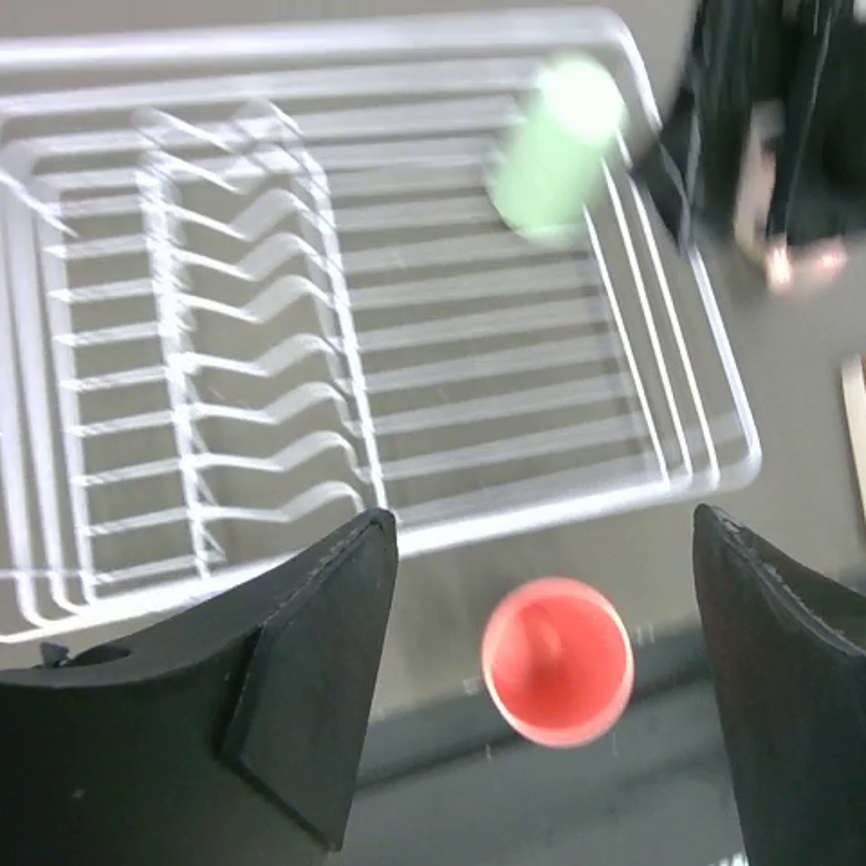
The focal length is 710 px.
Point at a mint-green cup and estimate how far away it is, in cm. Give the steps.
Pixel: (547, 175)
Edges: (518, 232), (604, 69)
Size in the image = sqrt((604 - 518)^2 + (232 - 69)^2) = 184 px
Real size: about 12.1 cm
Depth = focal length * real size / size in the image = 710 * 12.1 / 184 = 46.7 cm
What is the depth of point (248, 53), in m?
0.52
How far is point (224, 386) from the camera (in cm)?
46.2
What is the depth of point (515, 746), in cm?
45.3
